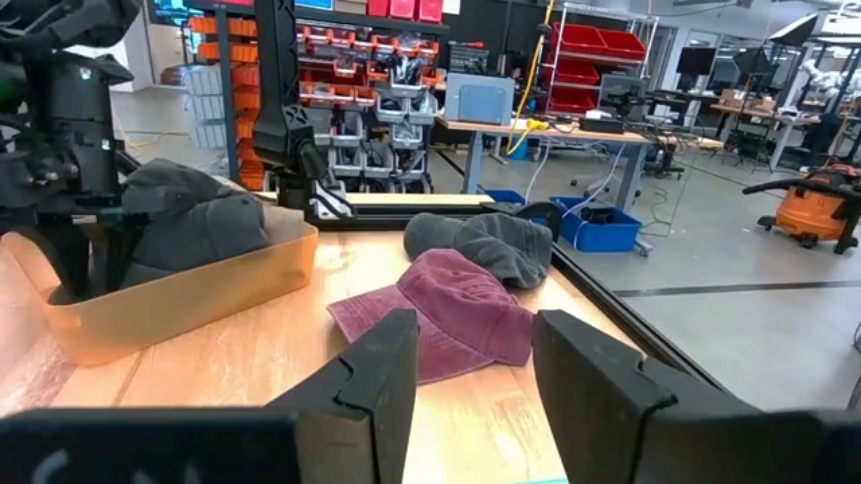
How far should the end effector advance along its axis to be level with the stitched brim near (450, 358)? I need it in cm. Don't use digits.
twenty-four centimetres
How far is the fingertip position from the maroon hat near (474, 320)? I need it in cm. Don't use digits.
thirty centimetres
